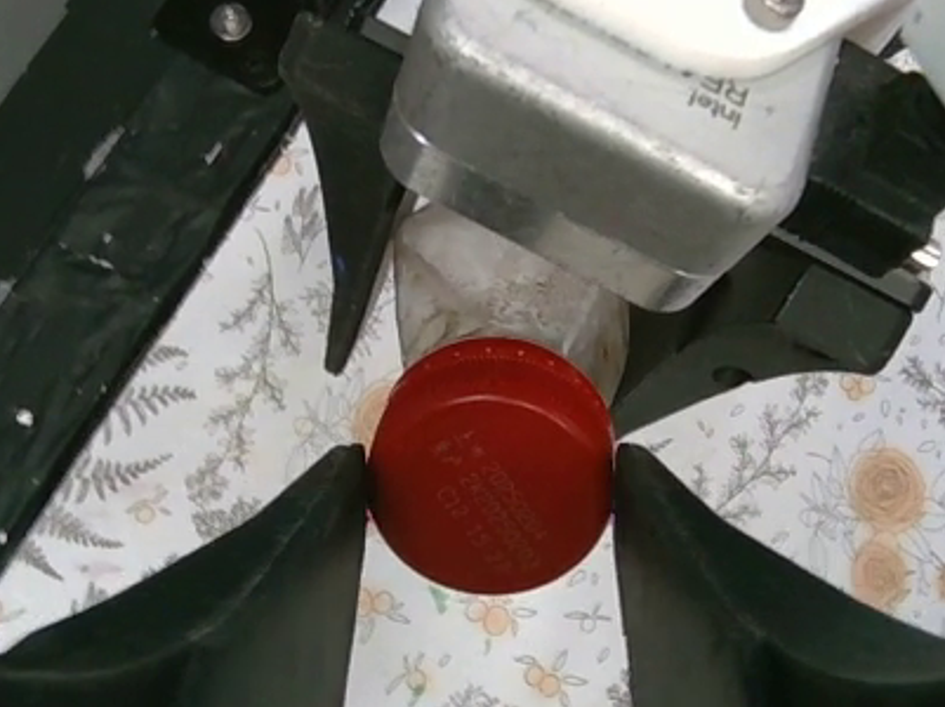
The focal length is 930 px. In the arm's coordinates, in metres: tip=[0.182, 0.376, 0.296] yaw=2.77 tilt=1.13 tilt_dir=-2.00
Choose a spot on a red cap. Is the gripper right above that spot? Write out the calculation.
Red cap: pixel (493, 434)
Spot straight below the gripper: (489, 468)
Gap right in the picture ≈ -0.001 m
Gap up in the picture ≈ 0.004 m
Picture right, in the arm's axes = (cos(yaw), sin(yaw)) = (cos(2.77), sin(2.77)) = (-0.932, 0.363)
Picture up, in the arm's axes = (-sin(yaw), cos(yaw)) = (-0.363, -0.932)
Move = gap right × picture right + gap up × picture up = -0.001 × (-0.932, 0.363) + 0.004 × (-0.363, -0.932) = (-0.001, -0.004) m
New position = tip + move = (0.182, 0.376) + (-0.001, -0.004) = (0.181, 0.372) m
Length of the move = √((-0.001)² + (-0.004)²) = 0.004 m
Lined up (within 0.02 m)? 0.004 < 0.02, so yes
